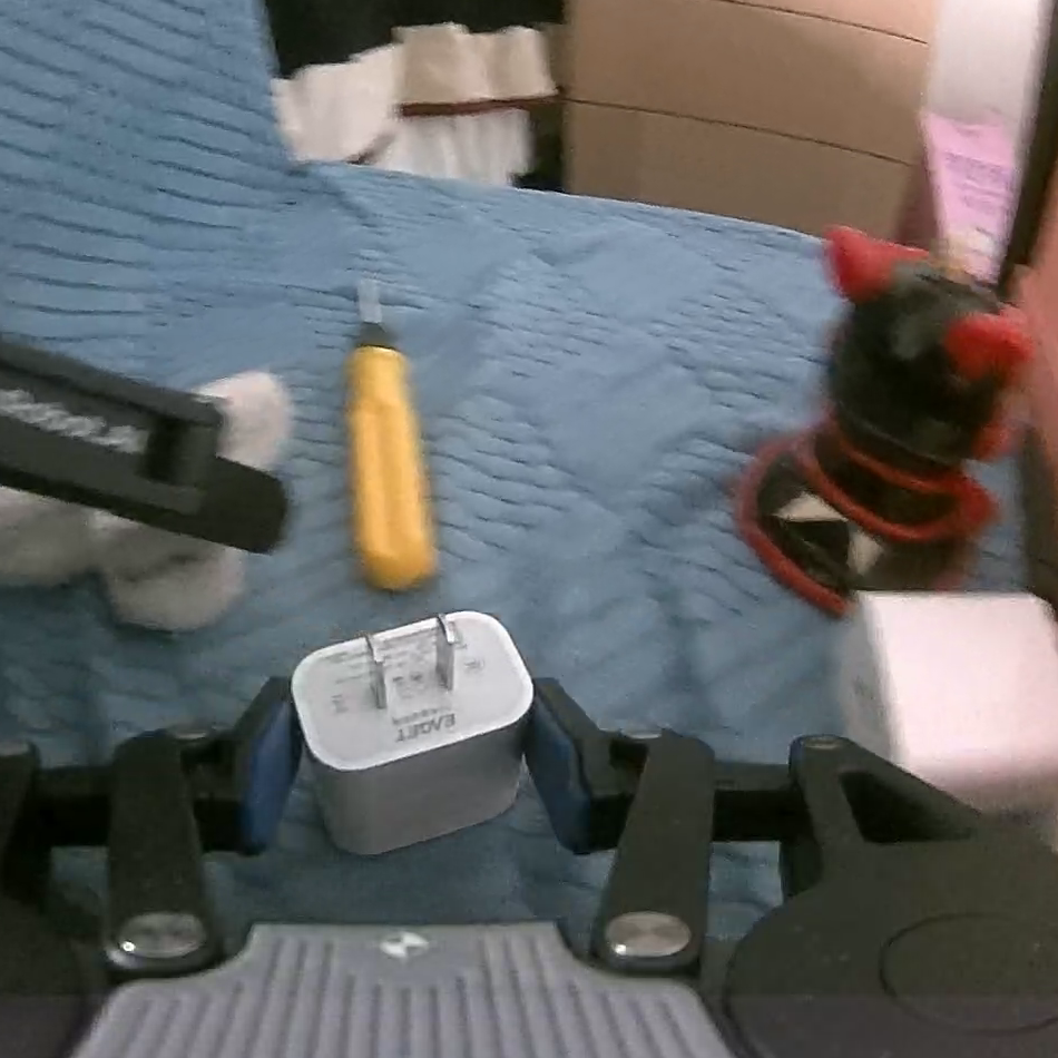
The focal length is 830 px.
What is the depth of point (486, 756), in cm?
12.1
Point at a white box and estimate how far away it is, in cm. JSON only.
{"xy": [962, 692], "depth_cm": 15.4}
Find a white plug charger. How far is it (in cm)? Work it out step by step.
Location: (411, 730)
Endpoints: (307, 764), (533, 700)
Apparent span = √((533 − 307)² + (764 − 700)²) = 235 px
Real span ≈ 3.4 cm
Distance = focal length × real span ÷ apparent span = 830 × 3.4 ÷ 235 = 12.0 cm
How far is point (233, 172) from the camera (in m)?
0.397
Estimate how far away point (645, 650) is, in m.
0.208
